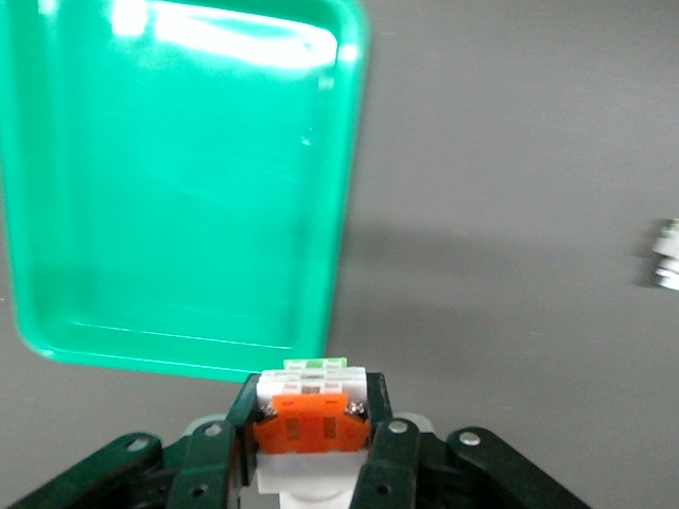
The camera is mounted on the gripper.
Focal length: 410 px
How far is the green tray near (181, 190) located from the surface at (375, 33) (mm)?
203 mm
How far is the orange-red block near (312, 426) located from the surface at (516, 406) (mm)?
366 mm
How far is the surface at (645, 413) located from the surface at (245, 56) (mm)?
526 mm
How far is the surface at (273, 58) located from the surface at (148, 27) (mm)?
98 mm
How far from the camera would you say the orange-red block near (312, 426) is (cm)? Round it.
13 cm from the camera.
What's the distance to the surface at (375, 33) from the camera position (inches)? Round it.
Roughly 13 in.
